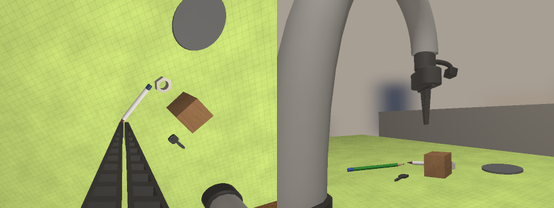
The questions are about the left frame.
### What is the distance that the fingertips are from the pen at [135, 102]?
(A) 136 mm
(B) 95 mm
B

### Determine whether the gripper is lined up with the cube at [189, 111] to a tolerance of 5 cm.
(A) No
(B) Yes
A

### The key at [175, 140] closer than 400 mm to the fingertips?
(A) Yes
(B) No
A

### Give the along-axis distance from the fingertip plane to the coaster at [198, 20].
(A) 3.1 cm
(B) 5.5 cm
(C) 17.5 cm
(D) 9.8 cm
D

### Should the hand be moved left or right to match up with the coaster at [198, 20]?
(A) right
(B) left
A

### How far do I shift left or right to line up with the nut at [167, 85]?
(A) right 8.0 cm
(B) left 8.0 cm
A

